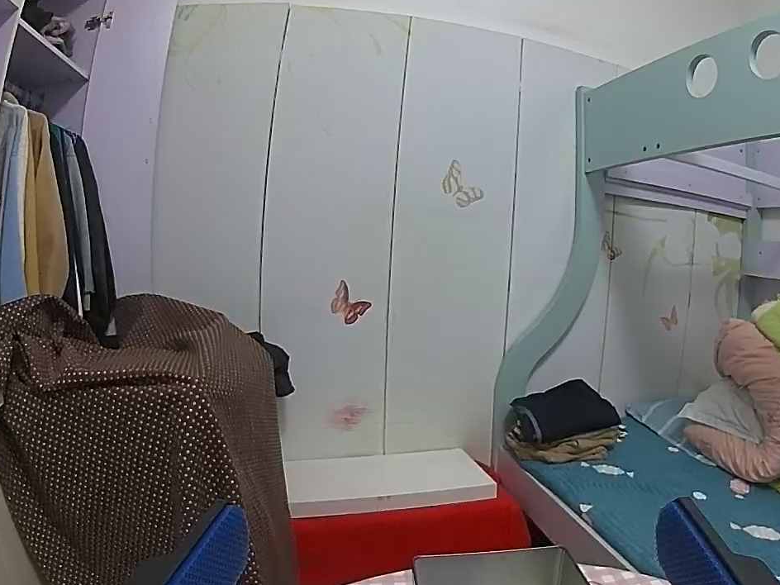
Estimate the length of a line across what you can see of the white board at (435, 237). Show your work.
Real size ≈ 39.0 cm
Edges: (394, 235), (510, 243)
Size in the image = √((510 − 394)² + (243 − 235)²) = 116 px
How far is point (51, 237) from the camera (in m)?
0.855
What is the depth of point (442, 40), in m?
1.479
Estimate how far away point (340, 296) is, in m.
1.552
